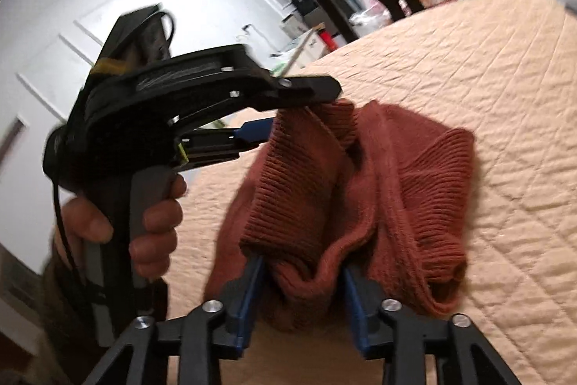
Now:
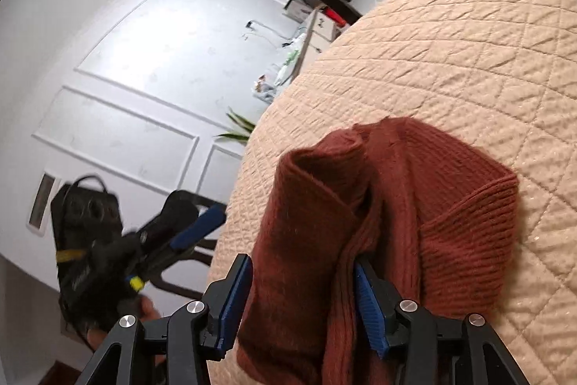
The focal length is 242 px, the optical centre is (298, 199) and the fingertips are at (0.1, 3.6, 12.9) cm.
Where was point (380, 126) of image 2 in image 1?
[368, 104]
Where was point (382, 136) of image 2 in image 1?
[370, 111]
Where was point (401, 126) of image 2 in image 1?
[386, 108]
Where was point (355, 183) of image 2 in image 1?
[346, 132]
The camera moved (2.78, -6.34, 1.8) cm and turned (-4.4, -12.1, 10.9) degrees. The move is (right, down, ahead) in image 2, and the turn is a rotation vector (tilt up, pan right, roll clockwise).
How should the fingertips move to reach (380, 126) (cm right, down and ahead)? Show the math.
Same point in image 1: (368, 104)
Lens distortion: too large to triangulate
Estimated depth: about 16.4 cm
Right of the camera: about 5.9 cm
Down from the camera: about -5.4 cm
Offset = (right, down, depth) - fingertips = (5.9, -5.4, 16.4) - (0.1, 3.6, 12.9) = (5.8, -9.0, 3.5) cm
Is that point where the fingertips would close? no
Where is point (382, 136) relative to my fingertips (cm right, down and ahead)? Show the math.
Same point in image 1: (370, 111)
Lens distortion: too large to triangulate
Estimated depth: about 15.7 cm
Right of the camera: about 5.8 cm
Down from the camera: about -4.4 cm
Offset = (right, down, depth) - fingertips = (5.8, -4.4, 15.7) - (0.1, 3.6, 12.9) = (5.7, -8.0, 2.8) cm
Is that point where the fingertips would close? no
